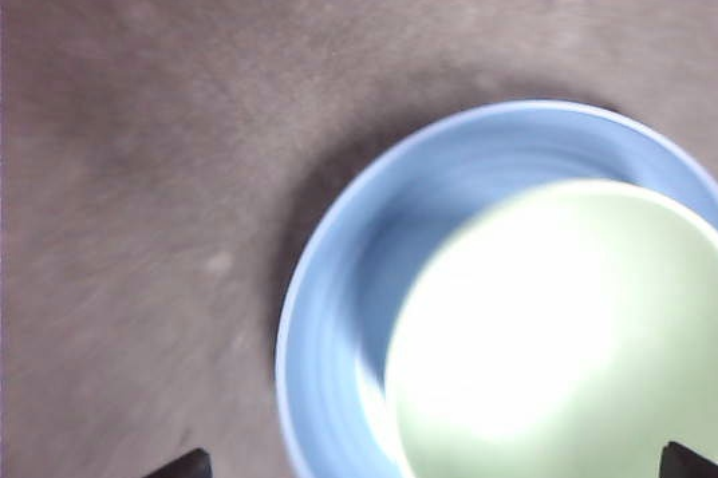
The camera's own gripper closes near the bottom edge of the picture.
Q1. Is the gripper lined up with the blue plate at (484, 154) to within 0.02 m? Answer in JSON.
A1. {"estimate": false}

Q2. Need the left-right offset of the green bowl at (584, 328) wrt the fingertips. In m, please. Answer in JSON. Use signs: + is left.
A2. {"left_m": -0.062}

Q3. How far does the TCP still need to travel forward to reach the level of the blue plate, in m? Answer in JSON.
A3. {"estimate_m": 0.136}

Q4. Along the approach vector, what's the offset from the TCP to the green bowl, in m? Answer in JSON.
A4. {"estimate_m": 0.138}

